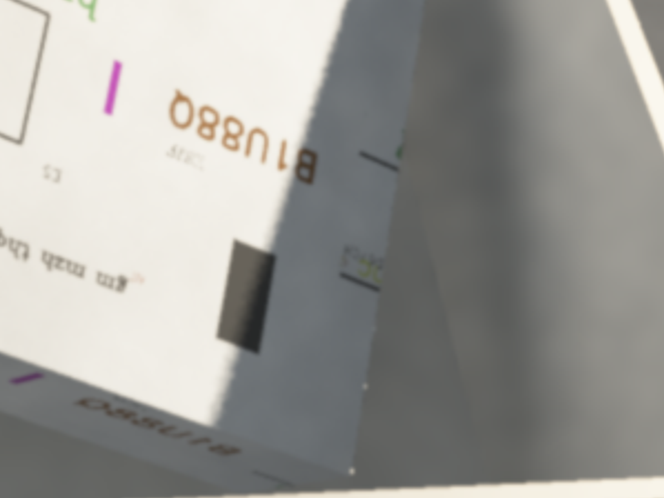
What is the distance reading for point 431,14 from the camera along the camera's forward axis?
0.828 meters

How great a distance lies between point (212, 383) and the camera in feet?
2.079

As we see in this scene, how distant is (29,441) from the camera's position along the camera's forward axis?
2.493 ft

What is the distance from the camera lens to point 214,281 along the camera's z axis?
25.23 inches

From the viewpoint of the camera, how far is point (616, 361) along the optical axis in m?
0.610

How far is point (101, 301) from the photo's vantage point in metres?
0.616

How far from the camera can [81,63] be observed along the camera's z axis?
62.6 cm
